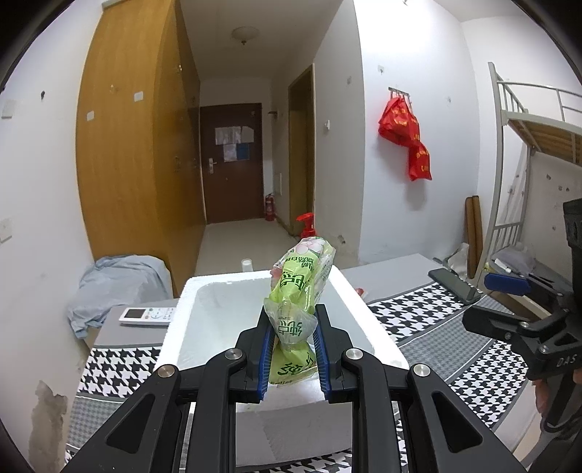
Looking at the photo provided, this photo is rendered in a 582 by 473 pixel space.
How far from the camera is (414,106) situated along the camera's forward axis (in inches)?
47.12

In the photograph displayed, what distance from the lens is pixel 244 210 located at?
148.79 inches

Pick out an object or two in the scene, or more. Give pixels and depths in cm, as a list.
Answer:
- green tissue pack (300,287): 10.5 cm
- white remote (147,315): 38.4 cm
- white foam box (182,320): 17.7 cm

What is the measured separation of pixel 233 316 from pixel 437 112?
6.572ft

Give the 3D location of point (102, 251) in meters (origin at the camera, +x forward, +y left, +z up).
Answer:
(1.078, 1.252, 0.010)

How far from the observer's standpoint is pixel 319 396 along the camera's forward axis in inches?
4.41

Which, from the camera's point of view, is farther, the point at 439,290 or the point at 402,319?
the point at 439,290

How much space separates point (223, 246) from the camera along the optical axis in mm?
2765

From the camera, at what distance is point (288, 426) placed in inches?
4.61

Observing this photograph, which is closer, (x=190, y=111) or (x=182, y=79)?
(x=182, y=79)

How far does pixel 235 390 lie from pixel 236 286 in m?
0.19

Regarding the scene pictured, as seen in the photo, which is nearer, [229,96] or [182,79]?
[182,79]

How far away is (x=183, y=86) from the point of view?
1.56 m

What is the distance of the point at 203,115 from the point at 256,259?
2593 mm

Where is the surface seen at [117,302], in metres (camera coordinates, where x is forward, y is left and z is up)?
(0.790, 0.818, -0.229)

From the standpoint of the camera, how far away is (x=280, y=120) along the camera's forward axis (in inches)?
110.90

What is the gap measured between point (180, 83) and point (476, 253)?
3350mm

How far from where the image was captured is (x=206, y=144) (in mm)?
3152
